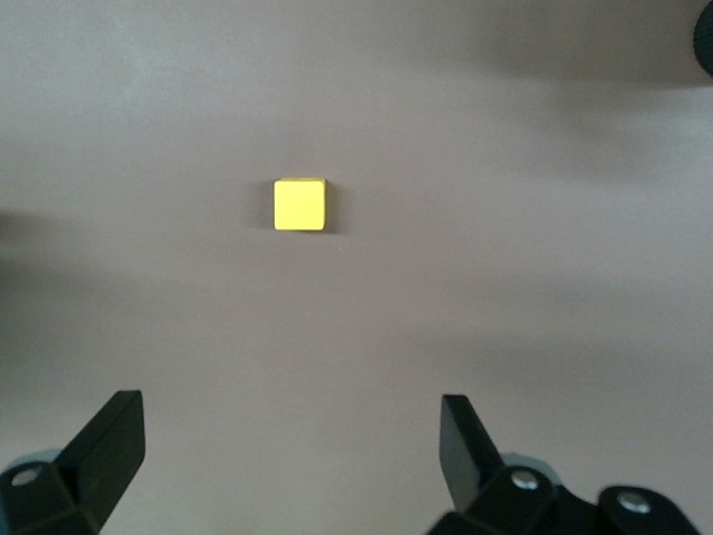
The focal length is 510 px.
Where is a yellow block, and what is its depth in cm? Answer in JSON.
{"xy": [298, 195], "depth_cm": 51.1}
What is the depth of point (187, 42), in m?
0.536
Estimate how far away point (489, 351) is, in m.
0.570
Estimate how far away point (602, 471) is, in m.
0.585
